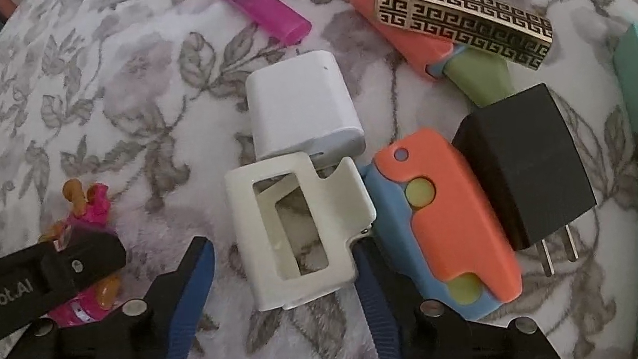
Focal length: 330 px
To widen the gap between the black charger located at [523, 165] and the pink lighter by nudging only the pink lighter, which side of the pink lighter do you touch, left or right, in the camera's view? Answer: Right
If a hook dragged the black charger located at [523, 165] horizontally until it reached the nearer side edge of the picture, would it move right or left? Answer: Right
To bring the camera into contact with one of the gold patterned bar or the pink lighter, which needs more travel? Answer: The pink lighter
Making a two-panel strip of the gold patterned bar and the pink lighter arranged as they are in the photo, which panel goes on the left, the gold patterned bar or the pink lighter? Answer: The pink lighter
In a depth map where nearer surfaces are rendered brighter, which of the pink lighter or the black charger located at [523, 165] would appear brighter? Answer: The black charger
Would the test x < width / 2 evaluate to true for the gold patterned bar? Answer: No
